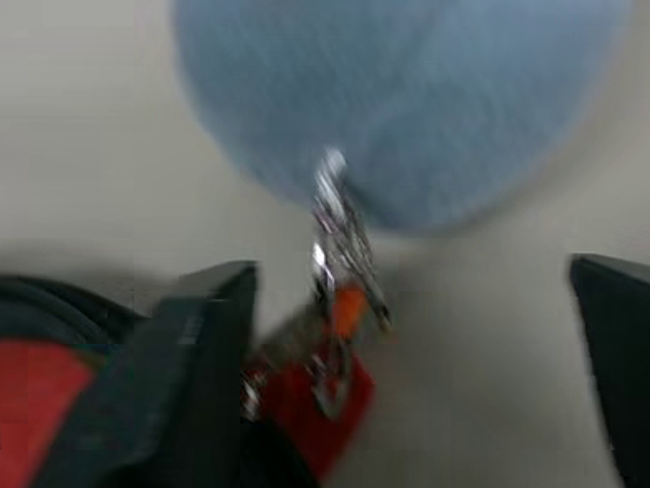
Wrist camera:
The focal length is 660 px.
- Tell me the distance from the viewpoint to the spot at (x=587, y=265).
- 9.9 centimetres
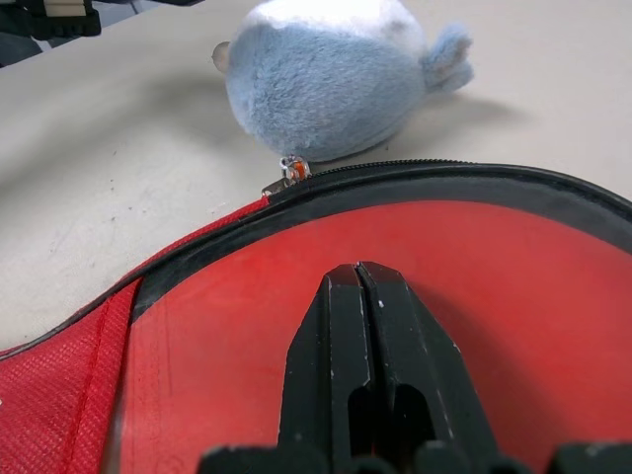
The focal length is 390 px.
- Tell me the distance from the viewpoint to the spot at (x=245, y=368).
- 10.1 centimetres
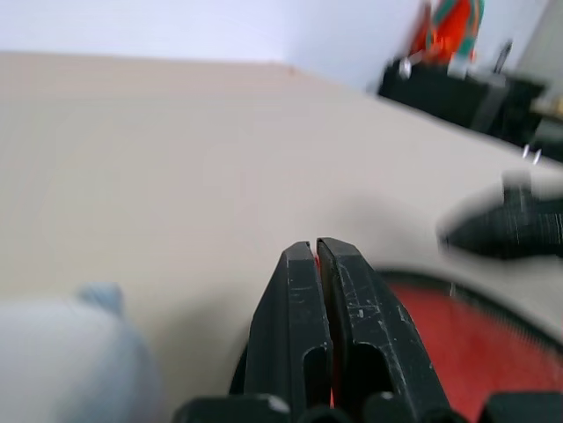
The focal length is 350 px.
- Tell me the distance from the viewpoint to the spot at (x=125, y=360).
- 13.5 centimetres
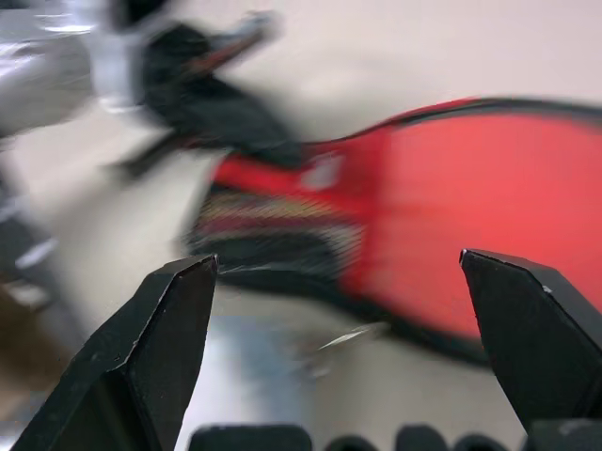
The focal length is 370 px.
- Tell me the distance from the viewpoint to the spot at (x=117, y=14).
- 19.7 centimetres
